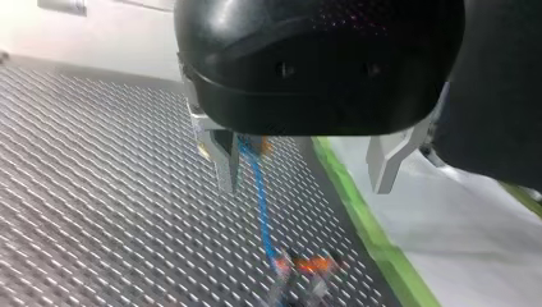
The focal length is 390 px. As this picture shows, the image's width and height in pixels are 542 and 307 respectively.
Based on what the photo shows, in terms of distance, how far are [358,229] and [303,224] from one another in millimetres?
78

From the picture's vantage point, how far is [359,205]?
571 mm

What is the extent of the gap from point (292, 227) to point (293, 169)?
142 millimetres

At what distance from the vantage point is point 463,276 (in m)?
0.495

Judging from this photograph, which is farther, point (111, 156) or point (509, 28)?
point (509, 28)

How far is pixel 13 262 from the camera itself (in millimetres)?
341

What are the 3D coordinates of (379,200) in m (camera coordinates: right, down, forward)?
(0.161, 0.054, 0.602)

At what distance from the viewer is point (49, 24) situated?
838 millimetres

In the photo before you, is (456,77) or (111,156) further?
(456,77)

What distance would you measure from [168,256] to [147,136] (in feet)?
0.793

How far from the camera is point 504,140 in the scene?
0.783 metres

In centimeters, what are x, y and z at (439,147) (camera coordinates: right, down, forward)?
(35.0, -3.8, 83.3)

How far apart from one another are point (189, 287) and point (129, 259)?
6.6 cm

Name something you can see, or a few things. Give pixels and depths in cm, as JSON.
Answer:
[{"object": "bright green tape strip", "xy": [362, 214], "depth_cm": 55.2}]

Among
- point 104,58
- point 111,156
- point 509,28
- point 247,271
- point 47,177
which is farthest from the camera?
point 104,58

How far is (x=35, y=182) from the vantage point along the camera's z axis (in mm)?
434

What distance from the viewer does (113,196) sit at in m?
0.447

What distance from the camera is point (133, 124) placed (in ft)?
1.951
